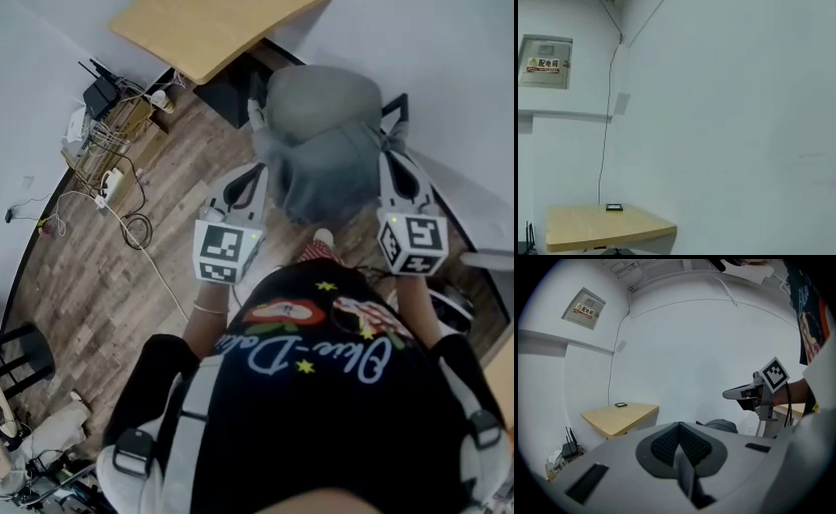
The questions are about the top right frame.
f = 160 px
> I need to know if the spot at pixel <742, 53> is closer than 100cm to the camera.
yes
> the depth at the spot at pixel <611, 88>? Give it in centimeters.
Looks like 132.9cm.
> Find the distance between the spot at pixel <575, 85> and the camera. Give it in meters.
Somewhere near 1.148m.
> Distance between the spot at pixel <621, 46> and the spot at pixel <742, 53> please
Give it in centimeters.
It's about 121.0cm.
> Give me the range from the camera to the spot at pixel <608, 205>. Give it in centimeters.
Approximately 91.8cm.
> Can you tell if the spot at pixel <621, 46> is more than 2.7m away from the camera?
no
